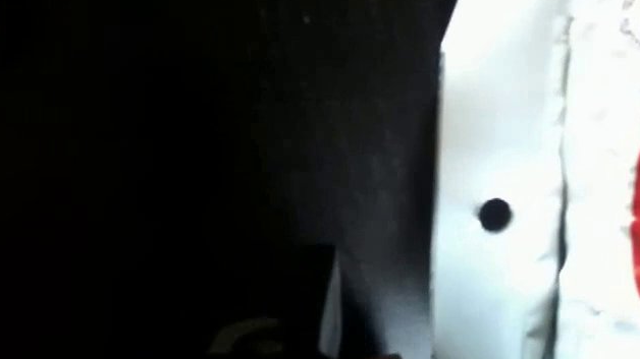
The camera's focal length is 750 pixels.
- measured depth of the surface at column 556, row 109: 170 millimeters
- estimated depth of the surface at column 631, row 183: 176 millimeters
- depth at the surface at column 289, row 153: 168 millimeters
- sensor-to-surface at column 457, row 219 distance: 174 millimeters
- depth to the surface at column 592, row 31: 166 millimeters
